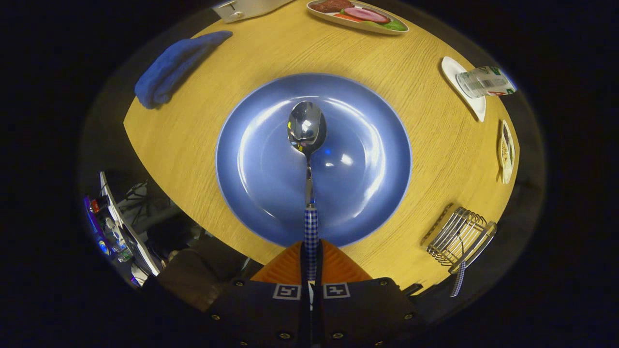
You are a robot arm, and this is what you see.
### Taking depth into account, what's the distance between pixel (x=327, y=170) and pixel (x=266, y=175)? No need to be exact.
approx 7 cm

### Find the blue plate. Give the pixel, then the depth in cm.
(x=251, y=160), 16 cm

